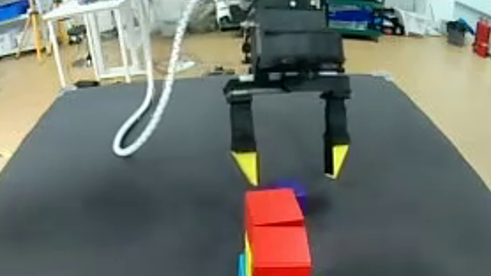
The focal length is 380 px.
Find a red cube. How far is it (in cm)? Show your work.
Pixel: (279, 246)
Edges: (249, 261), (309, 261)
Span in pixels = 309 - 249 = 60 px
Physical span ≈ 3.2 cm
Distance = focal length · physical span / span in pixels = 380 · 3.2 / 60 = 20.3 cm
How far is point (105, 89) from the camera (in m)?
0.707
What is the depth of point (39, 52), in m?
3.868
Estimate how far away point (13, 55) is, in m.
4.193
